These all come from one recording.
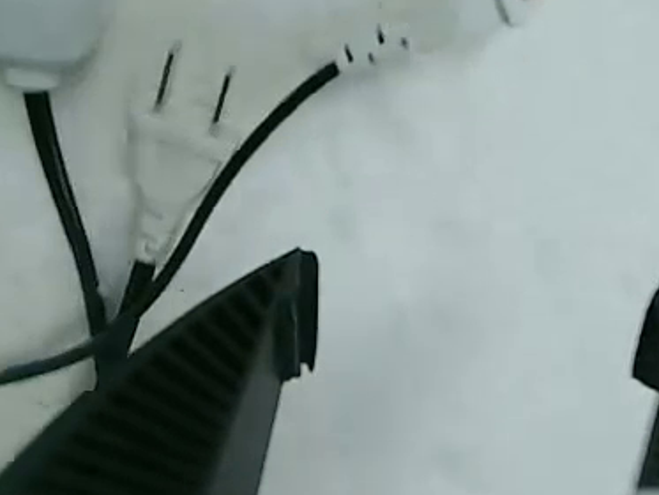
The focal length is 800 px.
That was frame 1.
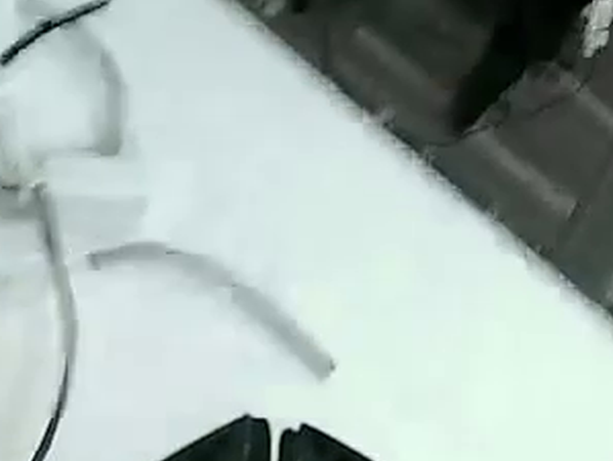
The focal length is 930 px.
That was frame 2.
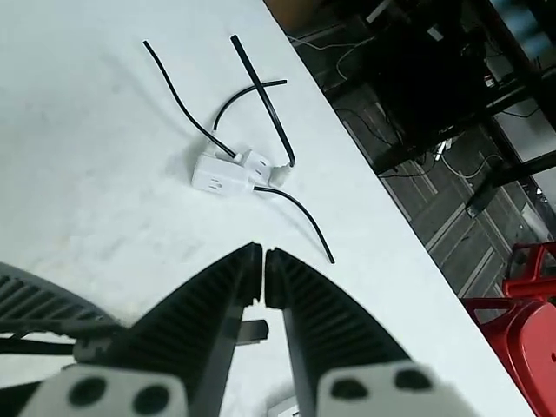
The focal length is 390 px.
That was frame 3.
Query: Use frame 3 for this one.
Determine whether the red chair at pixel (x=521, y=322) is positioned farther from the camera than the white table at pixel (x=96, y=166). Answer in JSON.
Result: {"value": true}
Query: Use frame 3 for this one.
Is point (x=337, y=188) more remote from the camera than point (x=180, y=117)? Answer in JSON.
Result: {"value": true}
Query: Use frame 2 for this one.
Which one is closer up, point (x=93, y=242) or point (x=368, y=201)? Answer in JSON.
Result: {"value": "point (x=93, y=242)"}
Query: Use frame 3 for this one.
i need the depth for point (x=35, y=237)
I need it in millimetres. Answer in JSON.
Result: {"value_mm": 313}
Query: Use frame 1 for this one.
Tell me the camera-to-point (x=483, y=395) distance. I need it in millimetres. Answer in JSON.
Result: {"value_mm": 219}
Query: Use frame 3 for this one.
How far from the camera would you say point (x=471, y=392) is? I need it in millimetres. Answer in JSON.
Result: {"value_mm": 483}
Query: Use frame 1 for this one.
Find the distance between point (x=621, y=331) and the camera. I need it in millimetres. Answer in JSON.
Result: {"value_mm": 207}
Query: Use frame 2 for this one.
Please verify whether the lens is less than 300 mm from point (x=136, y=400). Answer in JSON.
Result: {"value": false}
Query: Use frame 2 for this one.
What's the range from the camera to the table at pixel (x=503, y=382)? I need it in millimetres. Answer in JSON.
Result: {"value_mm": 499}
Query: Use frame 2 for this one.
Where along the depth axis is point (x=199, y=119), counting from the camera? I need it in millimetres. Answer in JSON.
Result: {"value_mm": 505}
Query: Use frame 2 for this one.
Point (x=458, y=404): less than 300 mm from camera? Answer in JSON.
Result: {"value": false}
